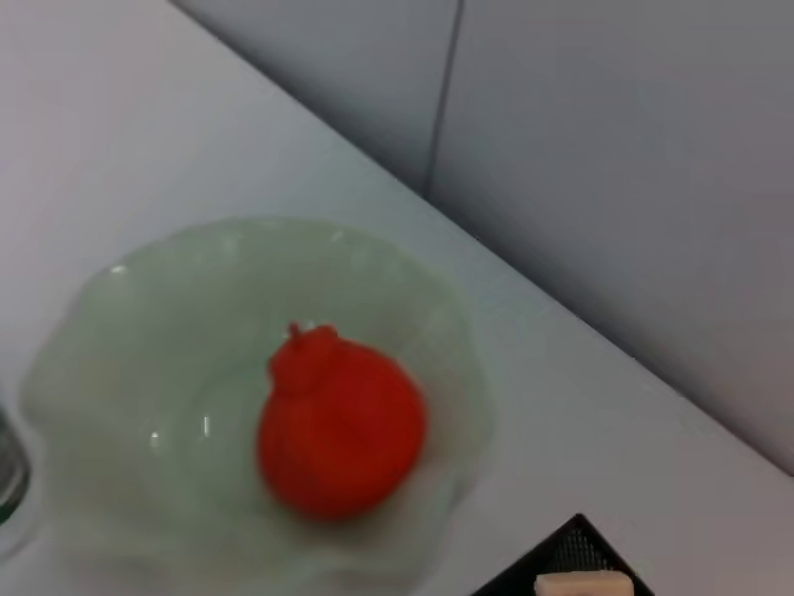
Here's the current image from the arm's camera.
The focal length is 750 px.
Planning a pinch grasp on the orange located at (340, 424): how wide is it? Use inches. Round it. 3
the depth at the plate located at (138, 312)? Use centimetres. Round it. 41
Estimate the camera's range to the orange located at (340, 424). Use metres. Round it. 0.35
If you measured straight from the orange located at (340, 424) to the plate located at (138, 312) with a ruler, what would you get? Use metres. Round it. 0.14
